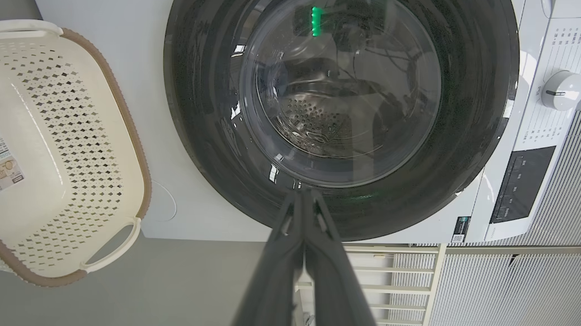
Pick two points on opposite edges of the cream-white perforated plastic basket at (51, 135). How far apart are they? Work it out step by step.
Real span ≈ 29.4 cm
Edges: (51, 23), (51, 286)
Span in the image = 286 - 23 = 263 px
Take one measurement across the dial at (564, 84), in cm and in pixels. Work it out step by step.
Real span ≈ 4.8 cm
Edges: (557, 109), (569, 71)
Span in the image = √((569 - 557)² + (109 - 71)²) = 40 px
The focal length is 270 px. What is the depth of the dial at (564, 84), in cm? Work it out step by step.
Distance = focal length × real span / span in the image = 270 × 4.8 / 40 = 32.4 cm
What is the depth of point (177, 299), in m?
0.69
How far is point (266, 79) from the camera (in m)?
0.39
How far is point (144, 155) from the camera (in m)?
0.43
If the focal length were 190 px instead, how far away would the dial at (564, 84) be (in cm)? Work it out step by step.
Distance = focal length × real span / span in the image = 190 × 4.8 / 40 = 22.8 cm
